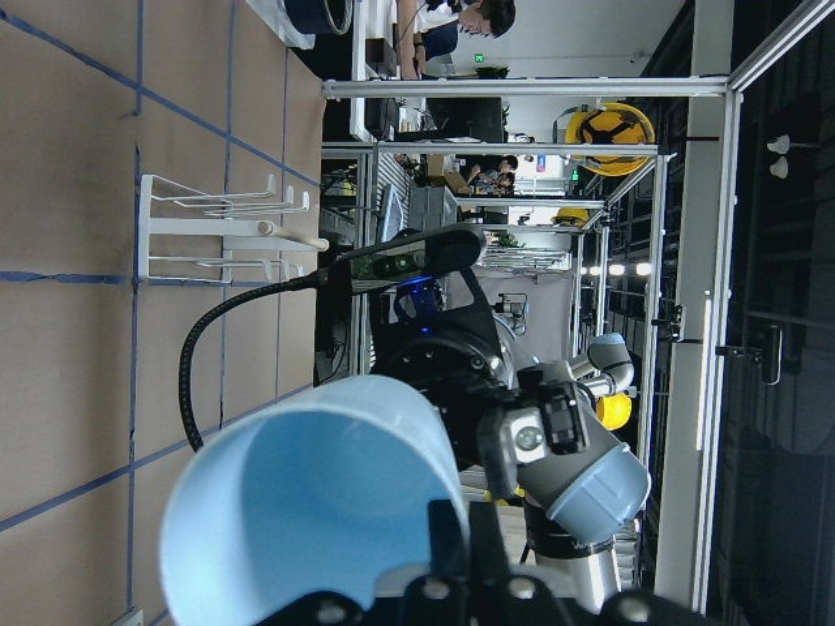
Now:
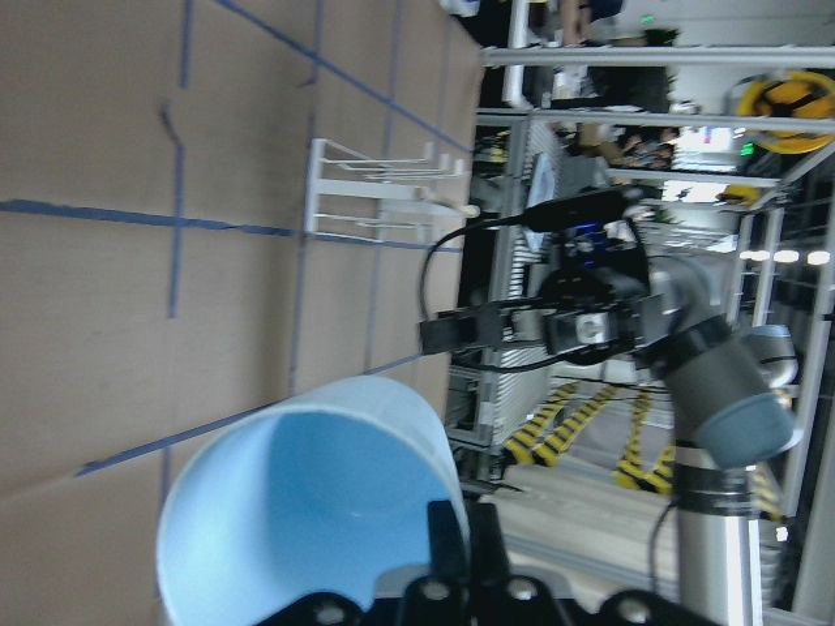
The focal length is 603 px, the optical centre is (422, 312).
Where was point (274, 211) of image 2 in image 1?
[98, 257]
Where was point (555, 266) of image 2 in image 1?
moved
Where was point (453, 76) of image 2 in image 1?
[294, 108]
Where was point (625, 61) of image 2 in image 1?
[461, 95]
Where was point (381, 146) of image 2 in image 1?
[220, 181]
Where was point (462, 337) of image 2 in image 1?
moved
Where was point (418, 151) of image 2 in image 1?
[259, 185]
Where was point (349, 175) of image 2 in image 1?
[184, 212]
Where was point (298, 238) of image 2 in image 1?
[129, 284]
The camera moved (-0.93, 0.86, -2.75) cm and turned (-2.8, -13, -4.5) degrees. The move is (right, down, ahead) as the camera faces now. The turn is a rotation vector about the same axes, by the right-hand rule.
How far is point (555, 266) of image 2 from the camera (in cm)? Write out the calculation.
Match in image 1: it moved, so can't triangulate
Estimated depth ≈ 46.7 cm
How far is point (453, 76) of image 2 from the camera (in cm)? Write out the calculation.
Match in image 1: (294, 108)
Lens distortion: small
Without the rotation = (294, 108) rotated by (2.8, 13, 4.5) degrees = (449, 75)
Parallax in x = 449 - 453 = -4 px, too small to triangulate
Estimated depth ≈ 127.6 cm
